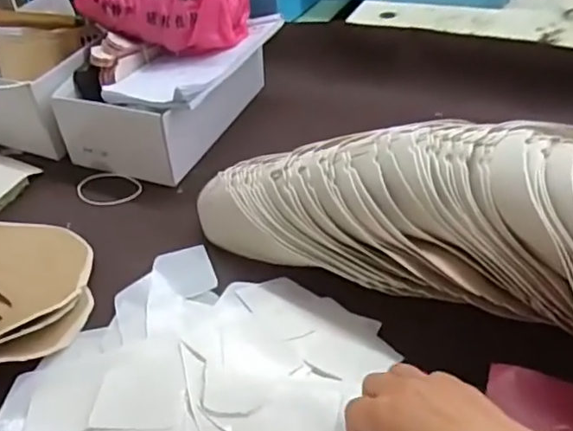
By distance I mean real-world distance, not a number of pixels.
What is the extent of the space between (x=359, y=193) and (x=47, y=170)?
40.0 centimetres

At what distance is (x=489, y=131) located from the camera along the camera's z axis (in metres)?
0.482

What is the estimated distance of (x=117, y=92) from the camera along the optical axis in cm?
65.1

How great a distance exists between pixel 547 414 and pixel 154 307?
0.304 meters

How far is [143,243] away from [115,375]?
17.5 centimetres

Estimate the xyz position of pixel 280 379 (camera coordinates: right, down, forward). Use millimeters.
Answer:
(-5, 125, 453)

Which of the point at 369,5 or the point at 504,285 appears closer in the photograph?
the point at 504,285

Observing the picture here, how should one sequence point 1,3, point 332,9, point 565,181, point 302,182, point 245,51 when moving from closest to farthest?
point 565,181, point 302,182, point 245,51, point 1,3, point 332,9

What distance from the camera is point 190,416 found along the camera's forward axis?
42.5 centimetres

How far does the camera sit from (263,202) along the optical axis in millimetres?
523

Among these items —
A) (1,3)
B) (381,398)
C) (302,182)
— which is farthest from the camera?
(1,3)

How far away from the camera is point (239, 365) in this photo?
18.05 inches

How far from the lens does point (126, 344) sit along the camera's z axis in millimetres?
474

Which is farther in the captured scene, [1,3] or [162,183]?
[1,3]

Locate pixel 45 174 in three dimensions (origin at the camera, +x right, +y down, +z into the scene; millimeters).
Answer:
(-289, -49, 681)

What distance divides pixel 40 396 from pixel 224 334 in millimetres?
151

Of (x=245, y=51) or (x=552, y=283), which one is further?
(x=245, y=51)

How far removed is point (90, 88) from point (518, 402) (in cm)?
55.0

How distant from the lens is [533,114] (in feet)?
2.535

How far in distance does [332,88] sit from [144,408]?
55.3 cm

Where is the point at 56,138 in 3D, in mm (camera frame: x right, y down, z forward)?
(-276, -92, 685)

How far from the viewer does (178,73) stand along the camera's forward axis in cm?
67.8

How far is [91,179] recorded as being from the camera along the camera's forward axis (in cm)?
67.0
